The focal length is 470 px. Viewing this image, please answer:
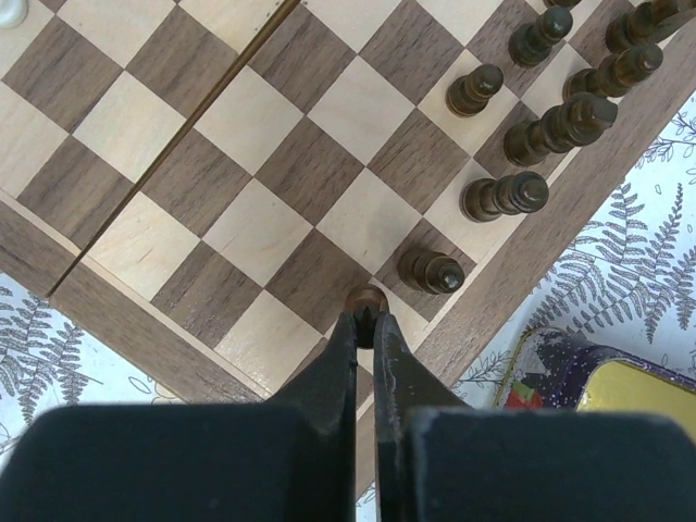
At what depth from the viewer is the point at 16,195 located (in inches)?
6.89

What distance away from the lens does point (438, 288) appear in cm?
15.0

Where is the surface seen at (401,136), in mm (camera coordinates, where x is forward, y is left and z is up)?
(183, -21, 48)

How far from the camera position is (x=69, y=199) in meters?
0.176

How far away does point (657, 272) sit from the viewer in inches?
8.67

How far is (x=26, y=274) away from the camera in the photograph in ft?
0.580

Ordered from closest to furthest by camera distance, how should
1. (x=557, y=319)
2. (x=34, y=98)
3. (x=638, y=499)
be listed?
1. (x=638, y=499)
2. (x=34, y=98)
3. (x=557, y=319)

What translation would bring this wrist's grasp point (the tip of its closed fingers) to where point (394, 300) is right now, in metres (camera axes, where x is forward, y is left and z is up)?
(0.038, -0.012, 0.004)

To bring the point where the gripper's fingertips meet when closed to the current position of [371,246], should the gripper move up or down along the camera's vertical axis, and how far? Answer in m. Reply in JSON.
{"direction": "up", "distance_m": 0.026}

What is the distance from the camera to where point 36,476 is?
31 mm

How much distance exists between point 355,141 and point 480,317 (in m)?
0.086

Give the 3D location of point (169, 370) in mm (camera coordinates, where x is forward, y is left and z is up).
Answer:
(183, 68, -42)

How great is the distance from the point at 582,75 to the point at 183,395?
0.198 metres

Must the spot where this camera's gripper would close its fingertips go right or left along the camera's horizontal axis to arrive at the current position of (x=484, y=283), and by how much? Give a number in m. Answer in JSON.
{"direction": "right", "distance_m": 0.049}

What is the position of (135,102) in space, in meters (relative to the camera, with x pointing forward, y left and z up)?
(0.176, 0.078, 0.058)

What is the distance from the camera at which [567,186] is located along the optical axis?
18.9 cm

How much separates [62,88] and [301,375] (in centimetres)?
15.0

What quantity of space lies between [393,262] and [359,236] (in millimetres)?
17

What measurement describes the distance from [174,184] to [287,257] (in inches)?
1.95

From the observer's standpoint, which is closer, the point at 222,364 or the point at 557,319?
the point at 222,364

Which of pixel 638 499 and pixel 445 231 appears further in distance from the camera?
pixel 445 231

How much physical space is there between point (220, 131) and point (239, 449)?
0.164 m

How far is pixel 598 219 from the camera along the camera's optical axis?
8.53 inches

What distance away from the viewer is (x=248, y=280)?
182 millimetres

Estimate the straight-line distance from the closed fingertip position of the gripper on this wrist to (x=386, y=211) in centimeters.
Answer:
5.4

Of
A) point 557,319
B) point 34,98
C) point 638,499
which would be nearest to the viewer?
point 638,499

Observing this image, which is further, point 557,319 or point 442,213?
point 557,319
